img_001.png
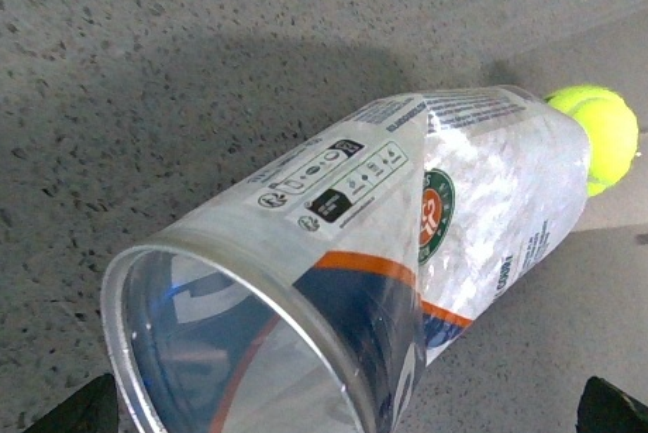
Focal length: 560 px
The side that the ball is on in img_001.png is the right.
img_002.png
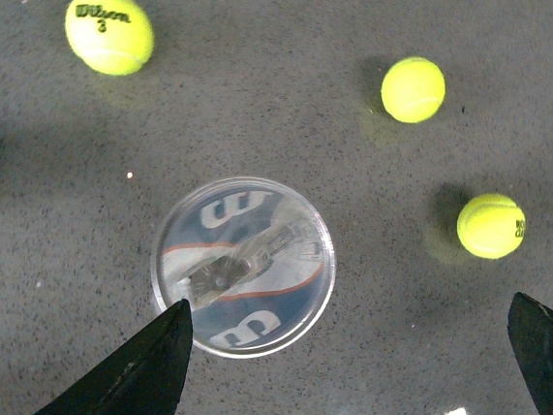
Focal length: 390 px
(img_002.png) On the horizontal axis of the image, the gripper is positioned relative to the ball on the right.
